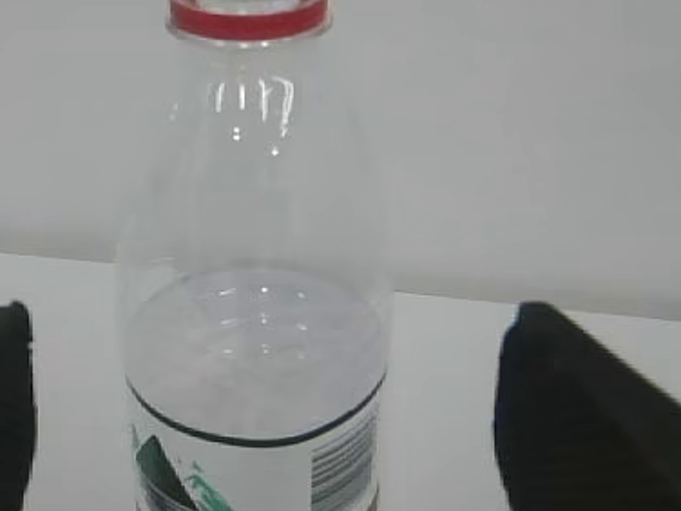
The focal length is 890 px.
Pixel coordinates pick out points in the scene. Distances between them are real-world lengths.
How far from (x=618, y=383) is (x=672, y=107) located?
0.337 m

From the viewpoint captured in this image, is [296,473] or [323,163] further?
[323,163]

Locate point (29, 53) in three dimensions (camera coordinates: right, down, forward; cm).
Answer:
(-15.3, -9.9, 42.2)

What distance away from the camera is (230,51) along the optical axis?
15.7cm

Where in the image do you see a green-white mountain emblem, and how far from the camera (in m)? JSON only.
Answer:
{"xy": [185, 488], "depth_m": 0.202}

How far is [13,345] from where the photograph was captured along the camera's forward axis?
0.353ft

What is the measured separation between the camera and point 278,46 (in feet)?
0.521

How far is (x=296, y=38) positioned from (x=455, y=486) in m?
0.232

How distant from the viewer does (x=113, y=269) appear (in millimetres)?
464

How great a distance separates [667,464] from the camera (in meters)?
0.084

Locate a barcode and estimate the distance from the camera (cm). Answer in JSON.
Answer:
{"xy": [345, 470], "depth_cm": 20.5}

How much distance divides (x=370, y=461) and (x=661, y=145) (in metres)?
0.260

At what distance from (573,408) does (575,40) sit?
0.321m

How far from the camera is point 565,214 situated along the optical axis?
17.30 inches

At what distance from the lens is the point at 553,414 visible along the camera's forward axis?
104 mm

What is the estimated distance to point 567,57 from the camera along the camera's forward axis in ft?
1.297

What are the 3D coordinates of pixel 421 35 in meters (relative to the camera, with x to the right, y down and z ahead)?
(0.037, -0.099, 0.395)
